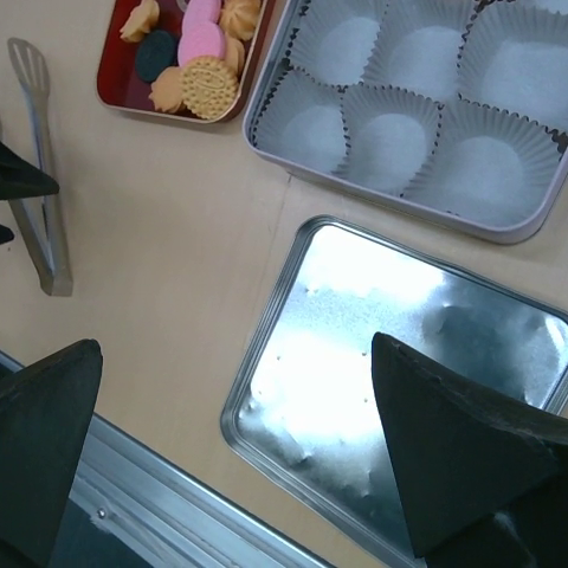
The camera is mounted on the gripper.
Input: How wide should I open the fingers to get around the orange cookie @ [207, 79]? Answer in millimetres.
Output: 44
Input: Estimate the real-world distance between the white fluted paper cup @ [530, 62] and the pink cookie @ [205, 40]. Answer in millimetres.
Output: 224
